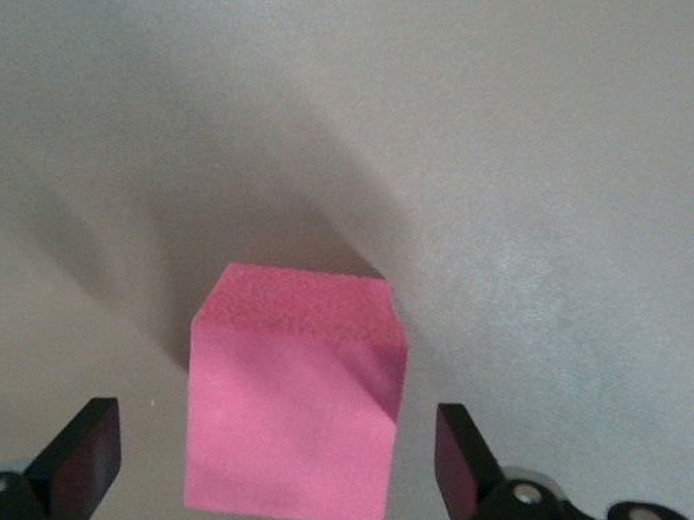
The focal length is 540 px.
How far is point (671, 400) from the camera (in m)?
0.207
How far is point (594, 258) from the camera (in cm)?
19.7
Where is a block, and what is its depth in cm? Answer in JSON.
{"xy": [293, 411], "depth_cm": 14.8}
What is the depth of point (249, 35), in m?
0.185
